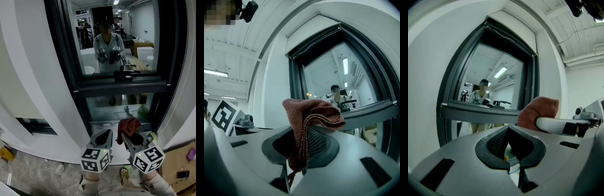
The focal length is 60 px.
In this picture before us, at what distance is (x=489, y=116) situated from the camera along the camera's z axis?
360 millimetres

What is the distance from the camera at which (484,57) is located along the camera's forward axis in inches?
78.06

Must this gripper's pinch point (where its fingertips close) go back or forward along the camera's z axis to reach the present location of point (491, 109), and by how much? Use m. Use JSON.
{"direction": "forward", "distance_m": 0.257}

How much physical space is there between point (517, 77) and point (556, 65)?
0.614m

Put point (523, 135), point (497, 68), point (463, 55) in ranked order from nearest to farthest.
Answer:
point (523, 135) < point (463, 55) < point (497, 68)

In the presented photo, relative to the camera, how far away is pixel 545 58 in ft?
1.726

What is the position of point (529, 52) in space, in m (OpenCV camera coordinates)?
(0.282, -0.562, 0.567)

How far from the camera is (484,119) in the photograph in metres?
0.341

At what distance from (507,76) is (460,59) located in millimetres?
3062

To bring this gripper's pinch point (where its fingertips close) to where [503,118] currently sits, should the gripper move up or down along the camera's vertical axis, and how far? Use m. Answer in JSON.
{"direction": "down", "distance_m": 0.096}

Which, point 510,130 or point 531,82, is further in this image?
point 531,82

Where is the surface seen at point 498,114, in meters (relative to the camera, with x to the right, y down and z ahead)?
(-0.052, 0.116, 0.392)

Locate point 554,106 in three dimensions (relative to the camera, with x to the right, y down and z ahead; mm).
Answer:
(89, 16, 87)

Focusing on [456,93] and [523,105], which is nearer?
[456,93]

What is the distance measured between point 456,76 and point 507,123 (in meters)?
0.474

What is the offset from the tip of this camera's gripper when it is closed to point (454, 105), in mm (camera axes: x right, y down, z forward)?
(-295, -12, 148)

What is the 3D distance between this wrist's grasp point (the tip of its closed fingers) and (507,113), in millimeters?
324

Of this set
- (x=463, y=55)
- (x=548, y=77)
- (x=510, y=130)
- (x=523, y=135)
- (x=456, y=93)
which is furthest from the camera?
(x=548, y=77)

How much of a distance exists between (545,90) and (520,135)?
577 mm

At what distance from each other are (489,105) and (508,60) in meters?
2.256

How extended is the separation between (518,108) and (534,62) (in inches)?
24.11

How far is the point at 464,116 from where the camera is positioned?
0.283m

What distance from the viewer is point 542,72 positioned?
0.553 m

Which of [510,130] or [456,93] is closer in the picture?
[510,130]

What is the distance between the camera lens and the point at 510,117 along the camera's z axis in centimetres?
44.0

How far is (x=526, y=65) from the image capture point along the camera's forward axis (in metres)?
0.713

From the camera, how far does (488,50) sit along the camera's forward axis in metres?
1.658
